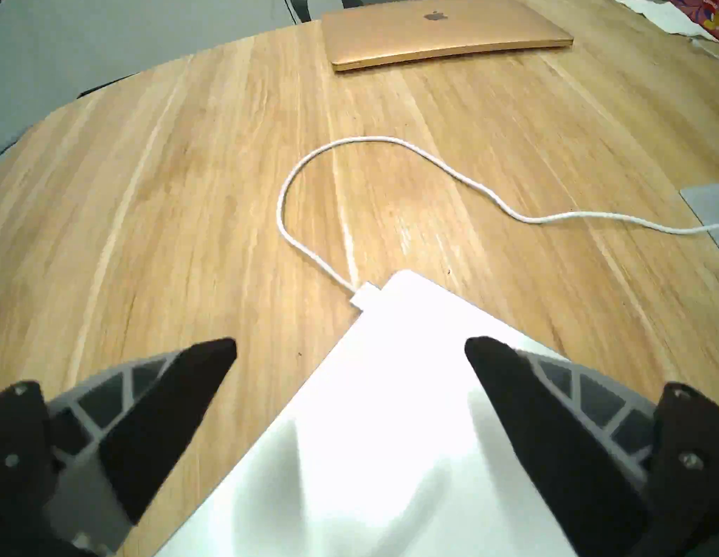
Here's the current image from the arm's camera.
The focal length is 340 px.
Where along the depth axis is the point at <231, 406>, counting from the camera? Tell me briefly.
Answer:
I'd estimate 18.8 cm.
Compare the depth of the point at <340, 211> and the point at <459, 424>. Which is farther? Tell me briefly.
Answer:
The point at <340, 211>, by depth.
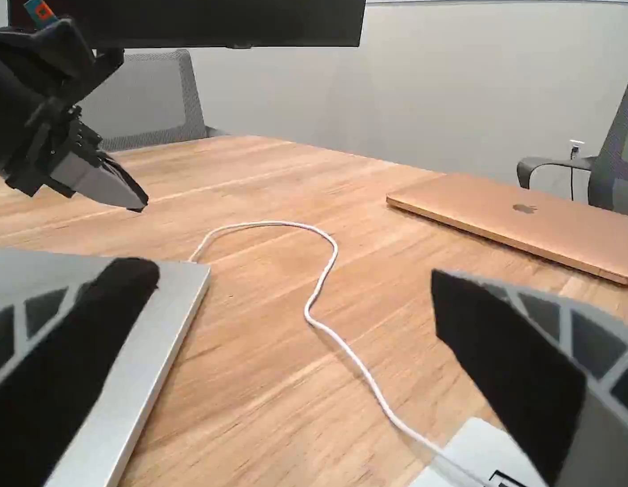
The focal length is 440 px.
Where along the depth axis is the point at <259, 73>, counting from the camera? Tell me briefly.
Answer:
I'd estimate 251.1 cm.
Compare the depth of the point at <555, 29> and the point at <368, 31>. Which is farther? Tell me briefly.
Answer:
The point at <368, 31>, by depth.
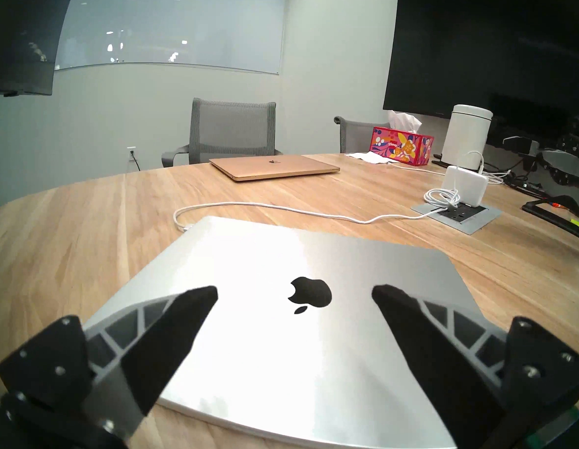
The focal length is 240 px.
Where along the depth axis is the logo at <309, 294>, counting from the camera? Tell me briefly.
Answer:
I'd estimate 20.0 cm.
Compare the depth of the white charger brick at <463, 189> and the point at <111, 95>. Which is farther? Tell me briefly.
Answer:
The point at <111, 95>, by depth.
